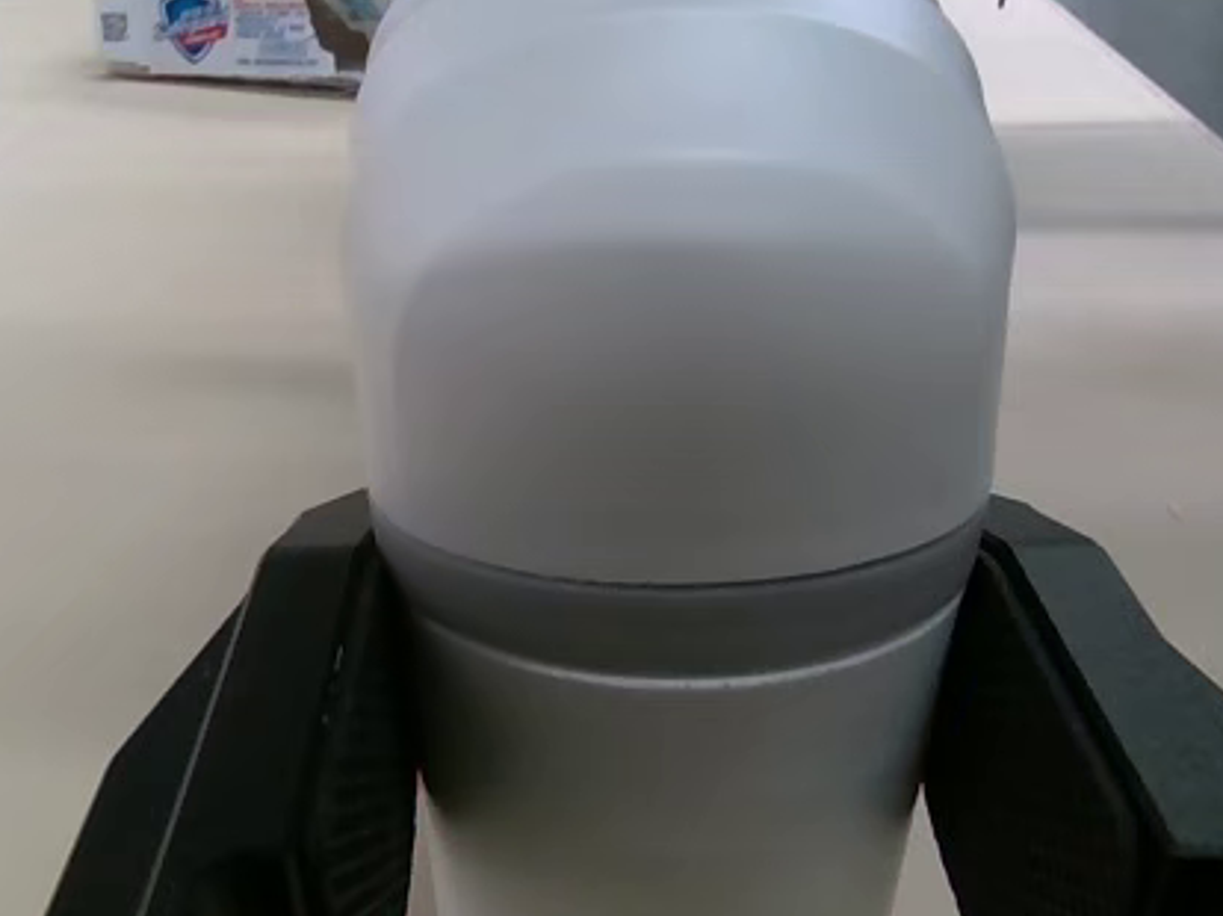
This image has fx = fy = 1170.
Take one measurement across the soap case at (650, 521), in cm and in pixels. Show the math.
Real size ~ 3.9 cm
Opposite edges: (373, 521), (982, 521)
Size in pixels = 982 - 373 = 609 px
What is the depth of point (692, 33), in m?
0.068
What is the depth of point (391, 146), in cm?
7.1
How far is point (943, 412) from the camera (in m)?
0.067
